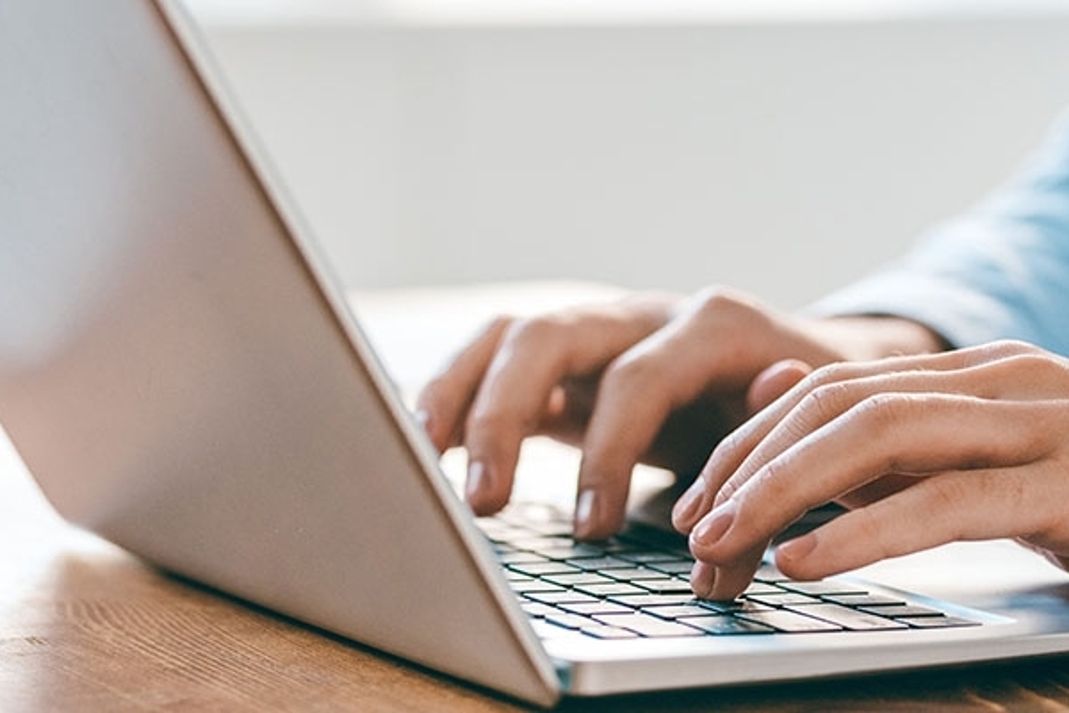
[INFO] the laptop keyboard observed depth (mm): 721
